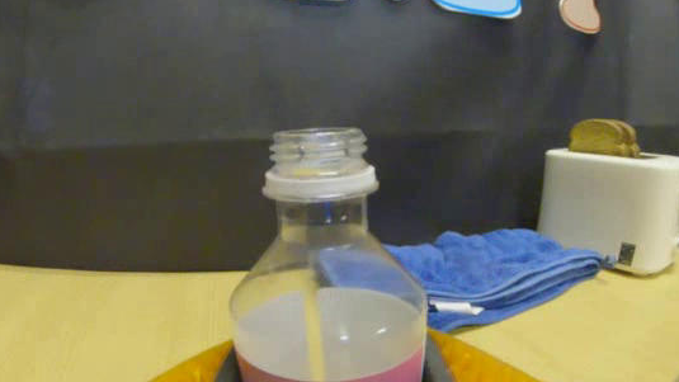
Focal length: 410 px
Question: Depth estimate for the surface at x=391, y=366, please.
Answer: 10.4 centimetres

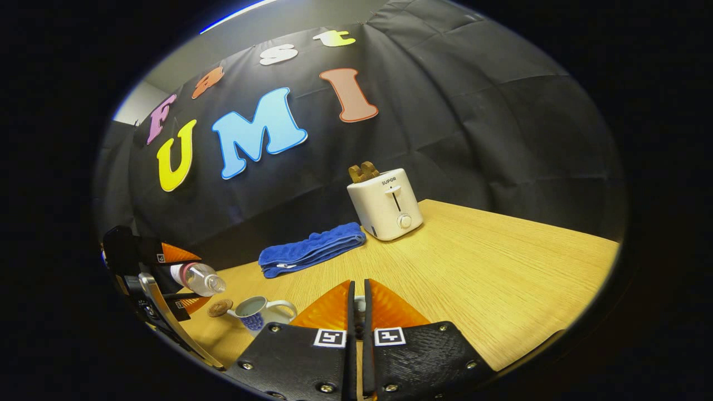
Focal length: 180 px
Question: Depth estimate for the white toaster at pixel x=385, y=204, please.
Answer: 38.5 centimetres

